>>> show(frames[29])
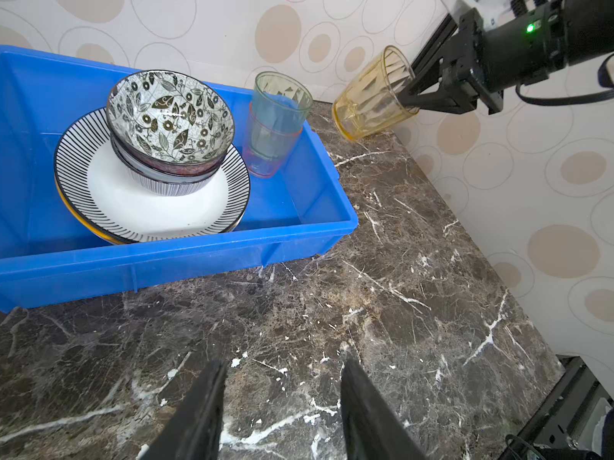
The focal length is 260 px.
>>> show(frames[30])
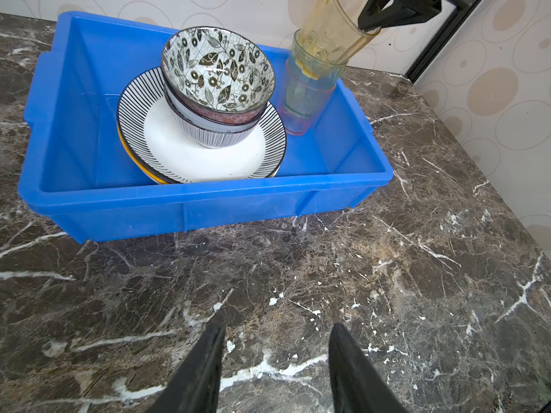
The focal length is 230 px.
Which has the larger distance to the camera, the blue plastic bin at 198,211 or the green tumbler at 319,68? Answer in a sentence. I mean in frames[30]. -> Of the two, the blue plastic bin at 198,211 and the green tumbler at 319,68, the farther is the green tumbler.
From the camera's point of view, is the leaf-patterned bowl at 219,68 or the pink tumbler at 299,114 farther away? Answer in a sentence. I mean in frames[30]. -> Seen from the camera, of the pink tumbler at 299,114 and the leaf-patterned bowl at 219,68 the further one is the pink tumbler.
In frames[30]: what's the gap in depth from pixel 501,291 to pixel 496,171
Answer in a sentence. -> The front-to-back separation from pixel 501,291 back to pixel 496,171 is 20.7 cm.
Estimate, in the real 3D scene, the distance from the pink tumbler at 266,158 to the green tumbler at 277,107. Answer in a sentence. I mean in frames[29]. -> The vector from the pink tumbler at 266,158 to the green tumbler at 277,107 has a length of 8.0 cm.
